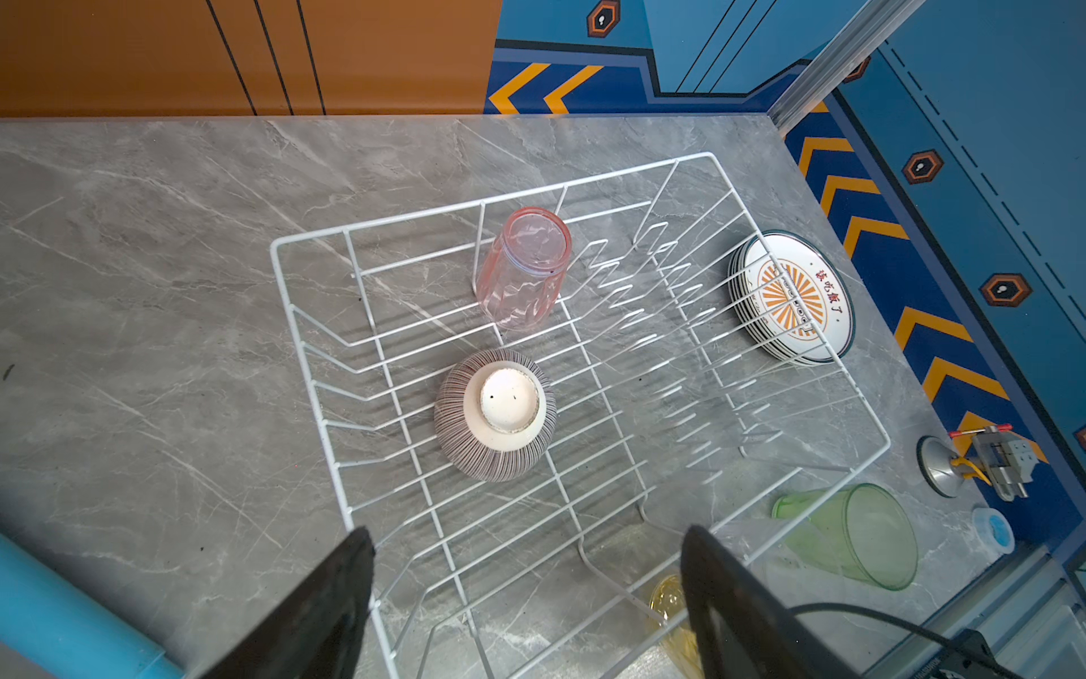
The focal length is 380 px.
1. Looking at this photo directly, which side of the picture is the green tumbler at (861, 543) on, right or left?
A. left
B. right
B.
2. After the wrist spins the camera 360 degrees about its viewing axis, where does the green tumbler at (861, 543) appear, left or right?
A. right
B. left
A.
